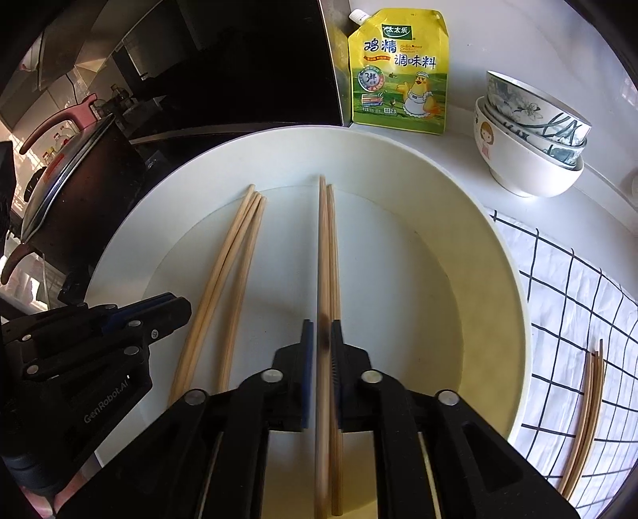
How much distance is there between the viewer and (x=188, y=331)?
0.162 m

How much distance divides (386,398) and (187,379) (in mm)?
141

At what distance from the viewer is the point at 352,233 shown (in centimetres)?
17.6

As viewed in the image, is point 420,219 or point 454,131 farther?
point 454,131

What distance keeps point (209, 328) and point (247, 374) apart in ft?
0.147

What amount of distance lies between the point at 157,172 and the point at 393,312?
0.313 metres

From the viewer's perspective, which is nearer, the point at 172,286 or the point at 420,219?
the point at 420,219

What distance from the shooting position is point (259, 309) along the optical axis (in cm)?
16.2

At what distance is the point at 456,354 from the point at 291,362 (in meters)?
0.103

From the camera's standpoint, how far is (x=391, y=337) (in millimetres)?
140

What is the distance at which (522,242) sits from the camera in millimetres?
159

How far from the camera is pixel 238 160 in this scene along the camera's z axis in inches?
7.23

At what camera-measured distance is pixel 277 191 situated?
0.208 metres

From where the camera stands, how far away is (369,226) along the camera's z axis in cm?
17.6

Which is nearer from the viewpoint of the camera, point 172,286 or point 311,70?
point 172,286

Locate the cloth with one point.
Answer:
[566, 288]

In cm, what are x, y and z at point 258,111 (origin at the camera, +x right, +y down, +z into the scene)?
(-9.5, -24.4, 30.4)

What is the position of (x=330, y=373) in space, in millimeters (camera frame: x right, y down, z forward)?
(6, 59, 133)
